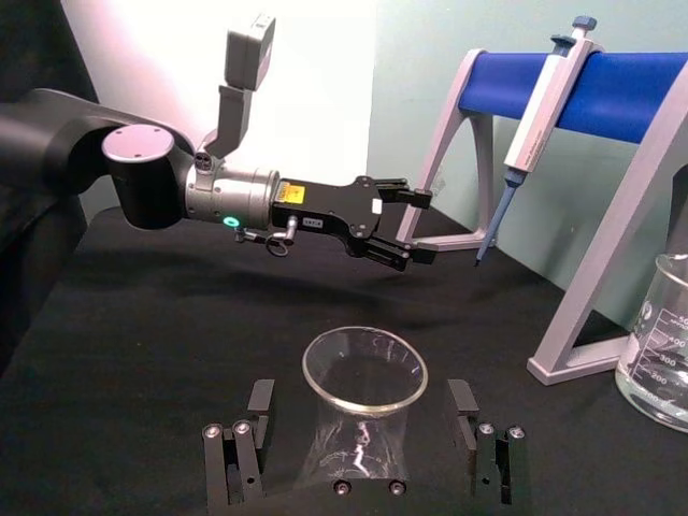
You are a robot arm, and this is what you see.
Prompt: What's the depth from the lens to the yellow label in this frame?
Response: It's roughly 38.0 centimetres from the lens.

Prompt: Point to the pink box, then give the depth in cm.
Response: I can't find the pink box in this picture.

